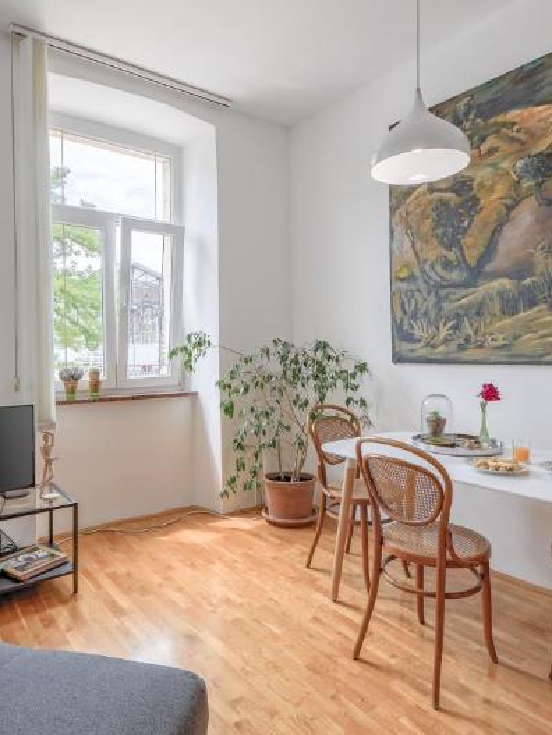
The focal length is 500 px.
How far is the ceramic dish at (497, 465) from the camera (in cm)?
192.3
